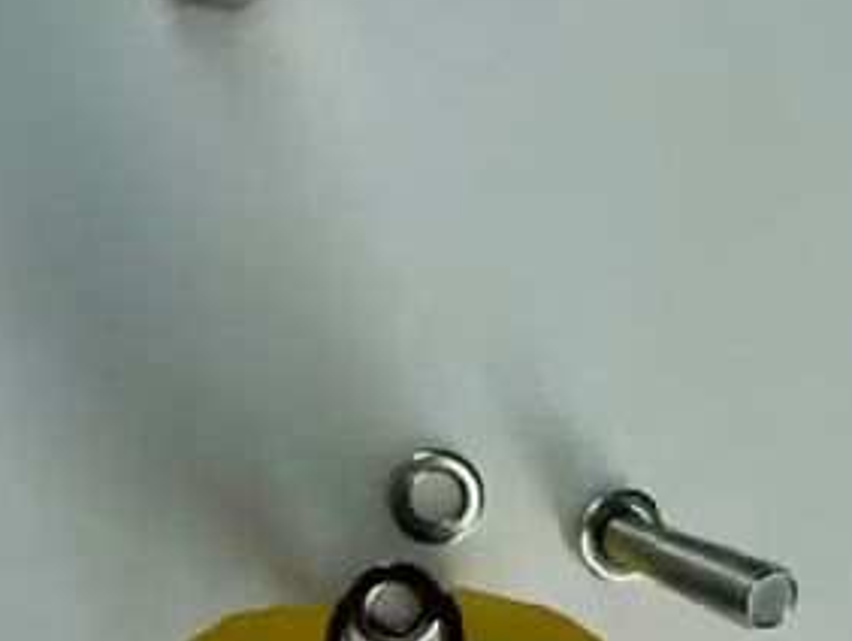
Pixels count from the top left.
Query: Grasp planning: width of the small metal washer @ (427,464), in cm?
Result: 1.9 cm
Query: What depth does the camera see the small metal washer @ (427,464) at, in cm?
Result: About 12.6 cm.
